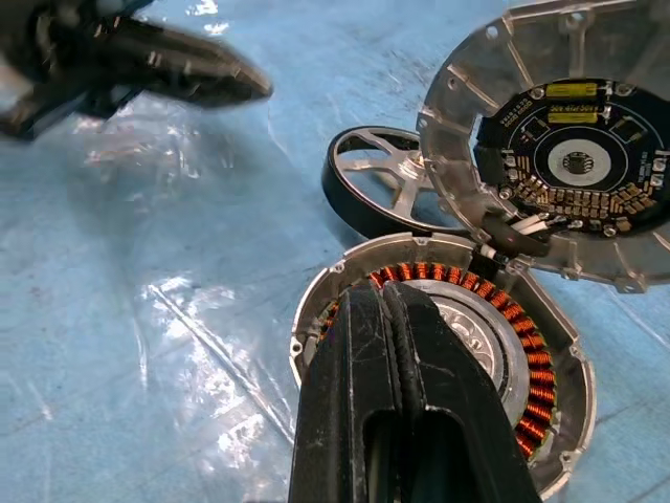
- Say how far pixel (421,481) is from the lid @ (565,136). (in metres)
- About 0.095 m.
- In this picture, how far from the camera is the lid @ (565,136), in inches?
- Looks like 4.3 in.
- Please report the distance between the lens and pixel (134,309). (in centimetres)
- 17.9 cm or so.
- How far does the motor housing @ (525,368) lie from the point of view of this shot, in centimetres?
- Looks like 13.1 cm.
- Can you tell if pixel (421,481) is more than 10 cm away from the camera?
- no
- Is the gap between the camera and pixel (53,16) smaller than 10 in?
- yes
